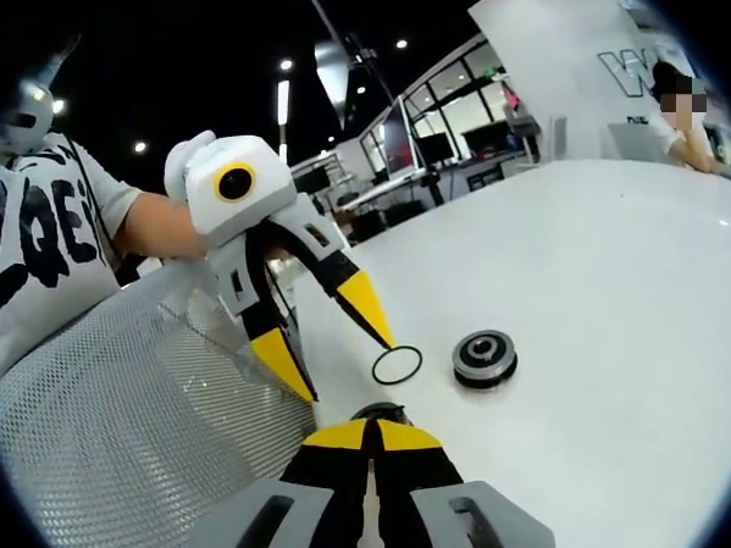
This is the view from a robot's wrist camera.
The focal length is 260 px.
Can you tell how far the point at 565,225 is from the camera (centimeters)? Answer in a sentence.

The distance from the camera to the point at 565,225 is 27.6 centimeters.

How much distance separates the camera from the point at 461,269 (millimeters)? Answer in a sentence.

From where the picture was taken, the point at 461,269 is about 294 millimeters away.

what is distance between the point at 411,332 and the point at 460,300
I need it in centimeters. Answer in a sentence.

The straight-line distance between the point at 411,332 and the point at 460,300 is 5.9 centimeters.

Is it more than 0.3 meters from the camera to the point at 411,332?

no

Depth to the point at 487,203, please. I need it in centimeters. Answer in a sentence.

The distance from the camera to the point at 487,203 is 51.9 centimeters.

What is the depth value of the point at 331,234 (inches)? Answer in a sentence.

Seen from the camera, the point at 331,234 lies at a depth of 6.5 inches.

